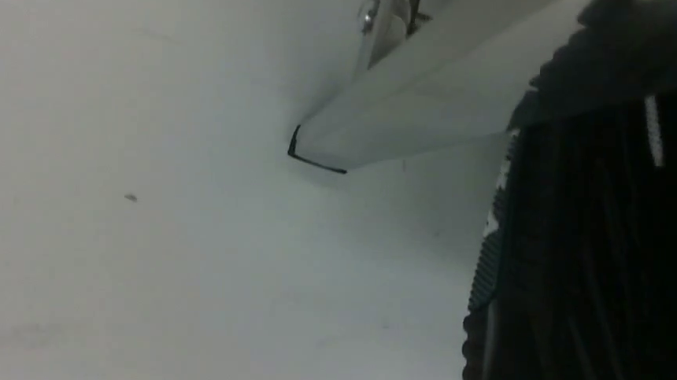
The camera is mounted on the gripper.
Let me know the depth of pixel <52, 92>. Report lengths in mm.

approximately 245 mm

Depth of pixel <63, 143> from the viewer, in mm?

approximately 245 mm

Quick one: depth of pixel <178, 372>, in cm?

approximately 25.0 cm

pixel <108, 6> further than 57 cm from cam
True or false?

false

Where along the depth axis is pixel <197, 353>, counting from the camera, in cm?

approximately 25.1 cm

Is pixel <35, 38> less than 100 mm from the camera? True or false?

false

